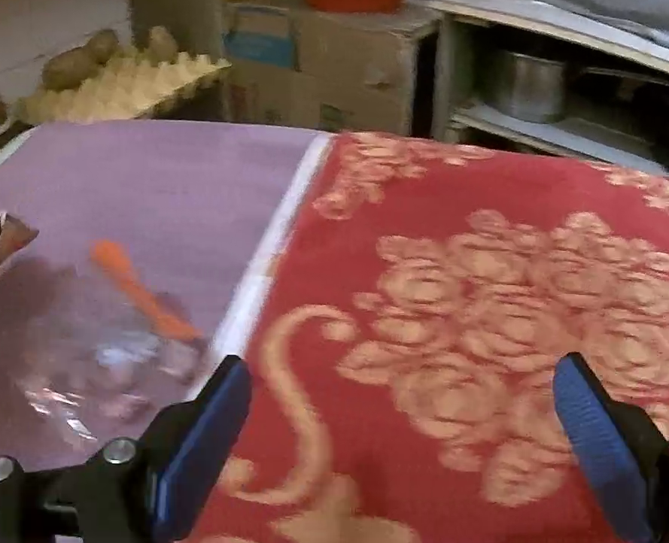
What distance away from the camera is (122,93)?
621 mm

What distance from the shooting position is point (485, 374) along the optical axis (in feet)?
0.69

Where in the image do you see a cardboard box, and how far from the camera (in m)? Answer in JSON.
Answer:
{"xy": [323, 69], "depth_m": 0.630}

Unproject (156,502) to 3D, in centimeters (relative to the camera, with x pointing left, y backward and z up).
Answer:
(3.3, -7.1, -4.1)

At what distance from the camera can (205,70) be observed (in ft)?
2.23

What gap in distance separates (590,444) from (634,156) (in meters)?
0.73

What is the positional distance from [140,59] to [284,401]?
757mm

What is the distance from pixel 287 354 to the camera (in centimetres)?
22.6

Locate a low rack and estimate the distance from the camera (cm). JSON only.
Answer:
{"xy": [662, 99], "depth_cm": 68.8}

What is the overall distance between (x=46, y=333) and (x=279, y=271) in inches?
5.87

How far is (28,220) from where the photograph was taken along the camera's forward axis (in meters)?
0.31

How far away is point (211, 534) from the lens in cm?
16.1

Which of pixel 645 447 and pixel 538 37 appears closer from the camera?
pixel 645 447

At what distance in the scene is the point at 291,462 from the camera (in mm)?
184

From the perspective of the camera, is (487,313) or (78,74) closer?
(487,313)

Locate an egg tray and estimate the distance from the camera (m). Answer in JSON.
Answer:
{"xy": [120, 92], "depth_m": 0.625}

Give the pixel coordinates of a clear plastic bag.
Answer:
[113, 355]

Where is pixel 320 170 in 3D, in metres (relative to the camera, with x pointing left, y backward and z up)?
(0.011, -0.332, 0.073)

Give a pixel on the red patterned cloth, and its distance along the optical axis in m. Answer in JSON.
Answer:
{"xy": [512, 310], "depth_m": 0.238}

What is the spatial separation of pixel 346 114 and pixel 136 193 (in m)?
0.40

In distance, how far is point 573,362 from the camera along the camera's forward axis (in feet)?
0.33

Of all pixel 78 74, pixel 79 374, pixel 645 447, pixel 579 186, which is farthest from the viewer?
pixel 78 74
